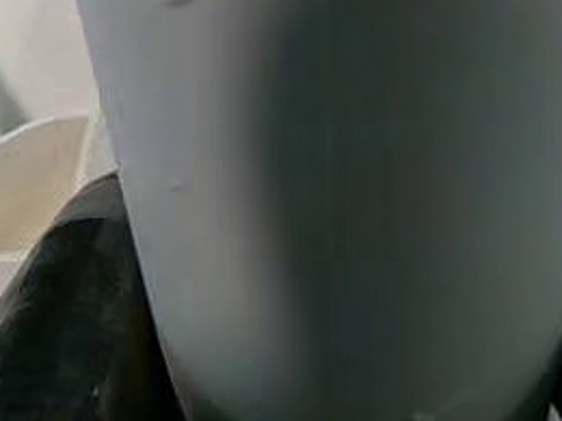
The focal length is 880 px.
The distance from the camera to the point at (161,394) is 6.7 centimetres.
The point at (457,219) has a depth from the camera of 5.4 centimetres.
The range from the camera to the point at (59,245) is 6.9 centimetres.
